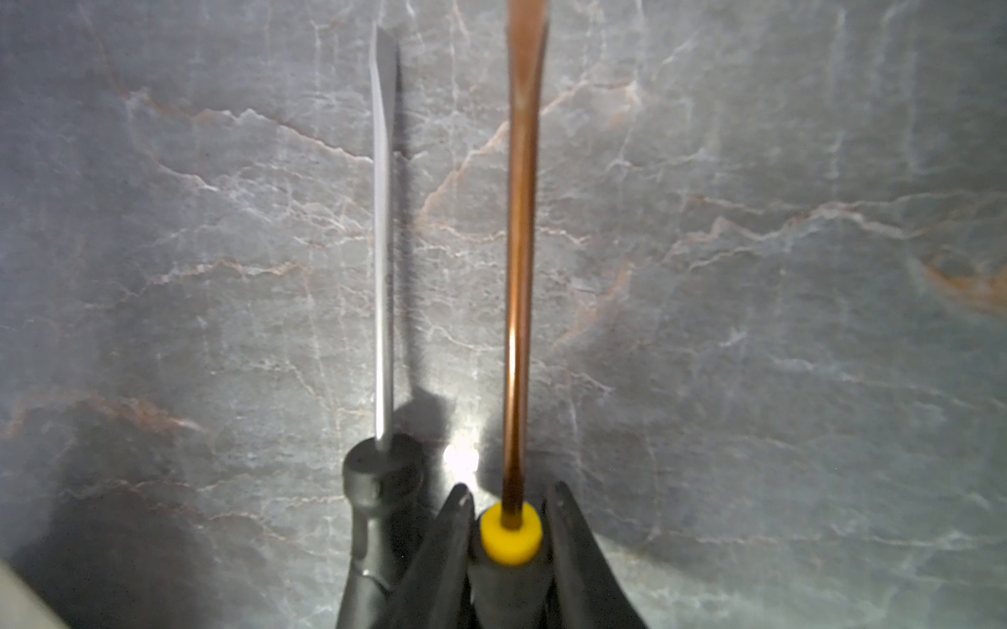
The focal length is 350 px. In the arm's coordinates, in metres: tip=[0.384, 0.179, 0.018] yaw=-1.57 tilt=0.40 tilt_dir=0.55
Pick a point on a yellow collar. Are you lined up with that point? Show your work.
Yellow collar: at (511, 542)
Where the gripper would land: (506, 508)
Gap right in the image ≈ 0.006 m
Gap up in the image ≈ 0.006 m (measured parallel to the ground, though from here the point appears below the landing spot)
Image right, in the arm's axes = (cos(yaw), sin(yaw)) = (cos(-1.57), sin(-1.57)) = (0.001, -1.000)
Image up, in the arm's axes = (-sin(yaw), cos(yaw)) = (1.000, 0.001)
Move = gap right * image right + gap up * image up = 0.006 * (0.001, -1.000) + 0.006 * (1.000, 0.001) = (0.006, -0.006) m
Goal = tip + move = (0.384, 0.179) + (0.006, -0.006) = (0.390, 0.173) m
Distance to move = sqrt(0.006^2 + (-0.006)^2) = 0.008 m
Lined up (within 0.02 m)? 0.008 < 0.02, so yes
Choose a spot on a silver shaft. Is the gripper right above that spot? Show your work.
Silver shaft: at (383, 245)
Where the gripper would land: (506, 508)
Gap right in the image ≈ -0.034 m
Gap up in the image ≈ 0.065 m
Image right, in the arm's axes = (cos(yaw), sin(yaw)) = (cos(-1.57), sin(-1.57)) = (0.001, -1.000)
Image up, in the arm's axes = (-sin(yaw), cos(yaw)) = (1.000, 0.001)
Move = gap right * image right + gap up * image up = -0.034 * (0.001, -1.000) + 0.065 * (1.000, 0.001) = (0.065, 0.034) m
Goal = tip + move = (0.384, 0.179) + (0.065, 0.034) = (0.449, 0.213) m
Distance to move = sqrt(0.065^2 + 0.034^2) = 0.073 m
Lined up (within 0.02 m)? 0.073 >= 0.02, so no
